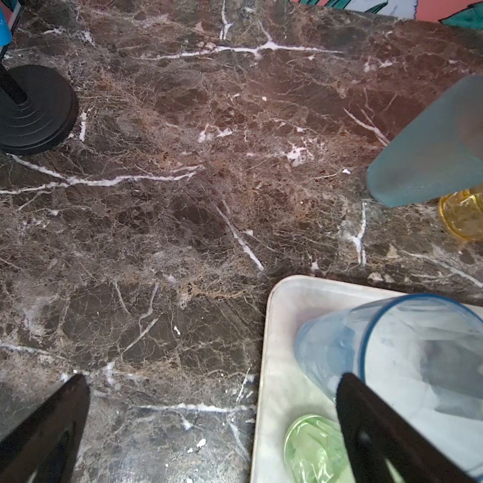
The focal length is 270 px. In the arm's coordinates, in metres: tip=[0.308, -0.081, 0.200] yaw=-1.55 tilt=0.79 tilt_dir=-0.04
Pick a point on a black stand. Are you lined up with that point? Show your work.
Black stand: at (28, 101)
Going straight down, the gripper lands at: (200, 350)
Error right in the picture ≈ -0.205 m
Error up in the picture ≈ 0.257 m
Picture right, in the arm's axes = (cos(yaw), sin(yaw)) = (cos(-1.55), sin(-1.55)) = (0.021, -1.000)
Picture up, in the arm's axes = (-sin(yaw), cos(yaw)) = (1.000, 0.021)
Move = error right × picture right + error up × picture up = -0.205 × (0.021, -1.000) + 0.257 × (1.000, 0.021) = (0.253, 0.210) m
New position = tip + move = (0.308, -0.081) + (0.253, 0.210) = (0.561, 0.129) m
Length of the move = √(0.253² + 0.210²) = 0.329 m
Lined up (within 0.02 m)? 0.329 ≥ 0.02, so no
